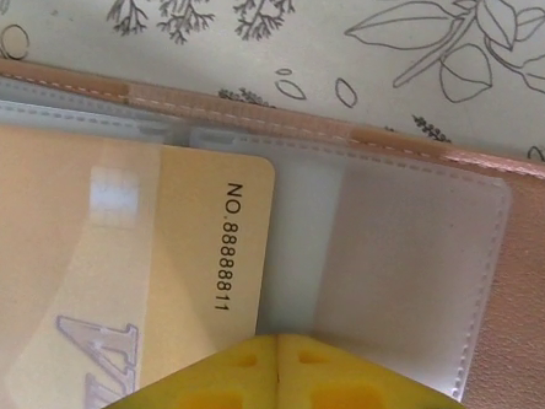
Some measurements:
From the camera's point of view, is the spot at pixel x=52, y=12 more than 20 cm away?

No

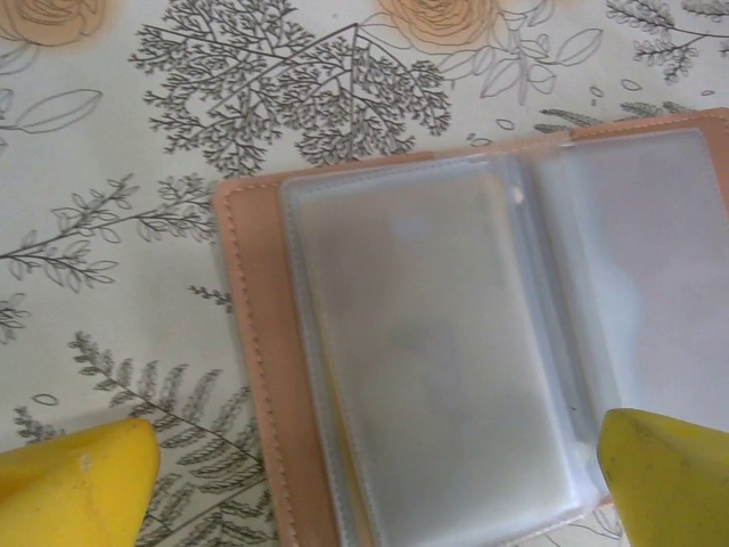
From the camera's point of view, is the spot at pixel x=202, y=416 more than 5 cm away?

Yes

